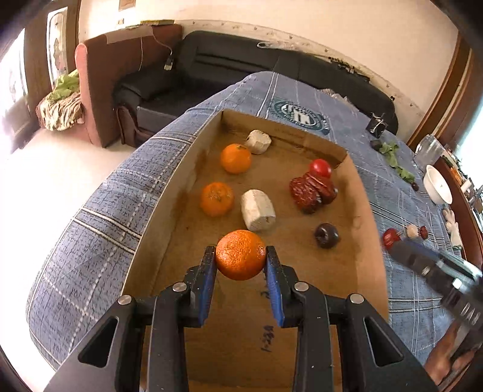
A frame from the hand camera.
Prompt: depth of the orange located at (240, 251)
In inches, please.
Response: Approx. 4.2 in.

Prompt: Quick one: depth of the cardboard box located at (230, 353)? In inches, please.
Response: Approx. 4.1 in.

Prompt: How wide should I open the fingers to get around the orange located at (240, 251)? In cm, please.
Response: Approx. 3.0 cm.

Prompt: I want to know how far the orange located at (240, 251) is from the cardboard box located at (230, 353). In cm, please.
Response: Approx. 8.4 cm.

